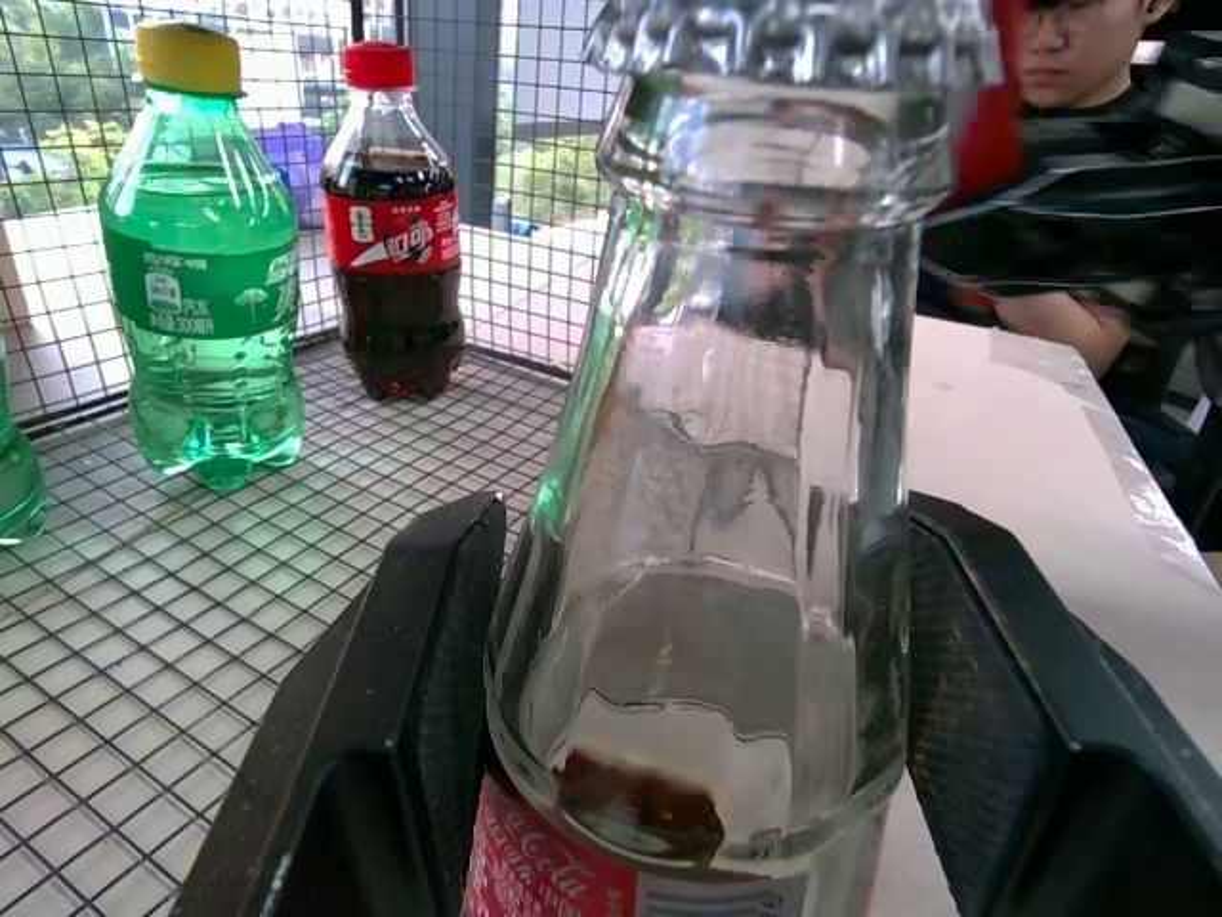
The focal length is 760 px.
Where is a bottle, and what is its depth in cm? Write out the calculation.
Location: (197, 209)
Edge pixels: (111, 267), (294, 243)
Apparent span = √((294 - 111)² + (267 - 243)²) = 185 px
Physical span ≈ 5.9 cm
Depth = focal length · physical span / apparent span = 760 · 5.9 / 185 = 24.2 cm
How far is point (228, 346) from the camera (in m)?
0.265
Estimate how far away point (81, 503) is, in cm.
28.0
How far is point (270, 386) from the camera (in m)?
0.288
